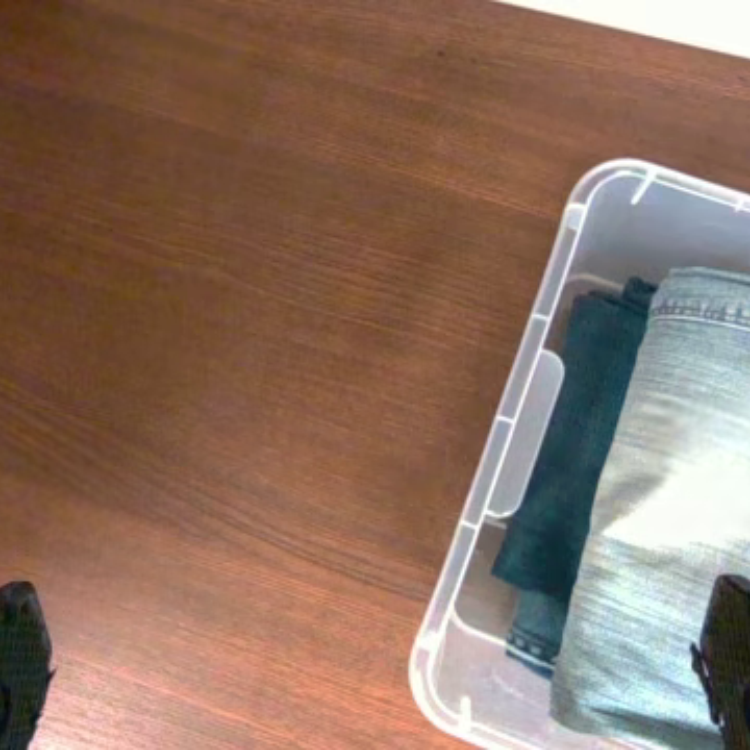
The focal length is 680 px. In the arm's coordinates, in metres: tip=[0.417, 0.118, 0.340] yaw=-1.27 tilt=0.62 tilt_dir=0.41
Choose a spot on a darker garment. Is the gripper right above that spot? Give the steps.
Darker garment: at (578, 448)
Going straight down, the gripper lands at: (420, 513)
Offset right in the picture ≈ 0.089 m
Offset up in the picture ≈ 0.038 m
Picture right, in the arm's axes = (cos(yaw), sin(yaw)) = (cos(-1.27), sin(-1.27)) = (0.296, -0.955)
Picture up, in the arm's axes = (-sin(yaw), cos(yaw)) = (0.955, 0.296)
Move = offset right · picture right + offset up · picture up = 0.089 · (0.296, -0.955) + 0.038 · (0.955, 0.296) = (0.063, -0.074) m
Goal = tip + move = (0.417, 0.118) + (0.063, -0.074) = (0.480, 0.044) m
Length of the move = √(0.063² + (-0.074)²) = 0.097 m
Lined up (within 0.02 m)? 0.097 ≥ 0.02, so no
